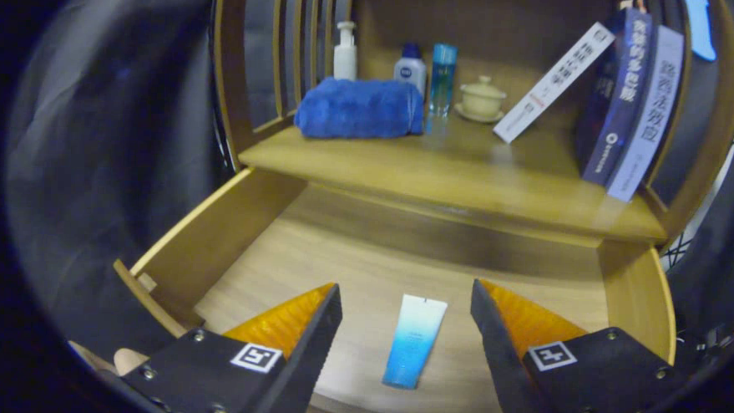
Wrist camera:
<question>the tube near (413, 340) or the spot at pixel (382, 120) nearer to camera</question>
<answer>the tube near (413, 340)</answer>
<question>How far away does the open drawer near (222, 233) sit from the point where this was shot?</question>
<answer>30.2 centimetres</answer>
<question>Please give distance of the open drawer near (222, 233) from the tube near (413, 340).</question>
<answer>25.3 centimetres</answer>
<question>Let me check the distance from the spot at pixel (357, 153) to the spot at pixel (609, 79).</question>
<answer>33.3 centimetres</answer>
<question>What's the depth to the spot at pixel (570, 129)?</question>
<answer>40.0 centimetres</answer>
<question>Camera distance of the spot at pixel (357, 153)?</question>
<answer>31.3 centimetres</answer>
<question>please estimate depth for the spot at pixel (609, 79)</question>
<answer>19.1 centimetres</answer>
